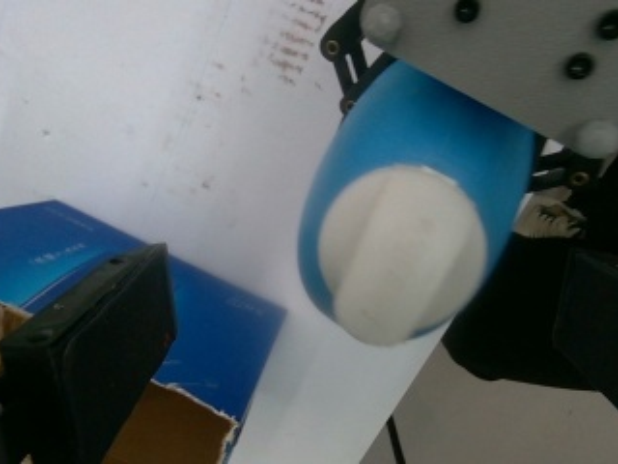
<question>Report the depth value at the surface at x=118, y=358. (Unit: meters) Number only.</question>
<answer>0.076</answer>
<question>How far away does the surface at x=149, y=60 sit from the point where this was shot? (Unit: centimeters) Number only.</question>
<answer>36.5</answer>
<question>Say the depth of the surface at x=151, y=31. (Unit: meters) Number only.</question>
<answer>0.359</answer>
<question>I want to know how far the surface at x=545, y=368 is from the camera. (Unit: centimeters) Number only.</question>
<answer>45.0</answer>
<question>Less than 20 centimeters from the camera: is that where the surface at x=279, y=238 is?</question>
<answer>Nope.</answer>
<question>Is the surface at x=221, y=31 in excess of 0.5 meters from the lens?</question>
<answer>Nope.</answer>
